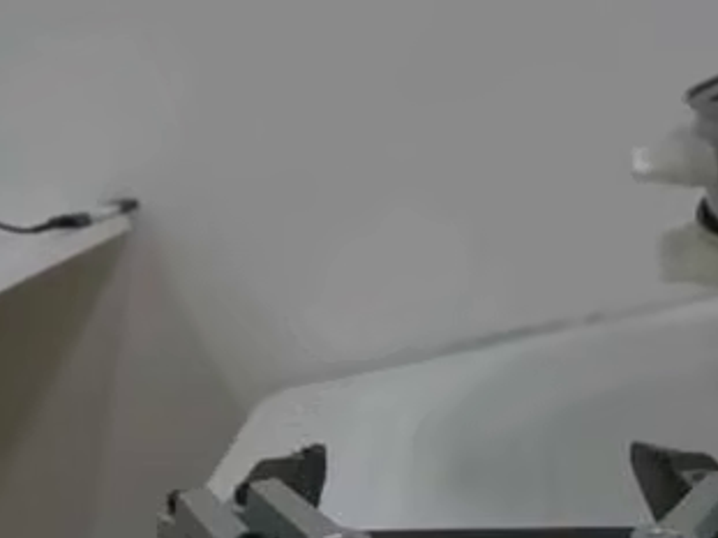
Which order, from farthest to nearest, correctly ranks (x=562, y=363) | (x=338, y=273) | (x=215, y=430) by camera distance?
(x=215, y=430) → (x=338, y=273) → (x=562, y=363)

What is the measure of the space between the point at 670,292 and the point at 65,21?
2.029 ft

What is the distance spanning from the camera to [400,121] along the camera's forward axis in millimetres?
699

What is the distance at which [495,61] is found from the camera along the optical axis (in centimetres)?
66.9

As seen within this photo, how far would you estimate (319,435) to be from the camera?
0.642 metres

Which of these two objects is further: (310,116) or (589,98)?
(310,116)

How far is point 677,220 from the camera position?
0.675 meters

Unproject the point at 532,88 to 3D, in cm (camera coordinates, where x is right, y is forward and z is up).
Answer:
(15.6, 66.9, 16.1)

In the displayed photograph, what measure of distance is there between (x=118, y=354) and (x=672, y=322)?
1.824 ft

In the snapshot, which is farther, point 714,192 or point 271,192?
point 271,192

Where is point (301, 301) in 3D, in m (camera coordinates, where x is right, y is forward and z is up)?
(-0.055, 0.766, -0.032)

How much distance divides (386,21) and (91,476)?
580 mm

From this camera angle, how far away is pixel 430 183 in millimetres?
710

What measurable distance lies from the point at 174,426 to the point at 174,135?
30.7 centimetres

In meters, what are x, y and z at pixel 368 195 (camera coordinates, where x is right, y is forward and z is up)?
(0.011, 0.724, 0.070)

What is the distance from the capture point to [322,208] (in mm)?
736

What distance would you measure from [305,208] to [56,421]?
37.2 centimetres

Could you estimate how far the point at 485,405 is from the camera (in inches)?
23.95

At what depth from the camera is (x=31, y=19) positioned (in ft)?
2.422

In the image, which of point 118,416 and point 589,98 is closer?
point 589,98

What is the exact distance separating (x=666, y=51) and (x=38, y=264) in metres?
0.550

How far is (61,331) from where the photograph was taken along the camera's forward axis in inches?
32.39

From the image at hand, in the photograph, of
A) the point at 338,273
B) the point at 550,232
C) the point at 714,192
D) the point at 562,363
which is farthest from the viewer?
the point at 338,273
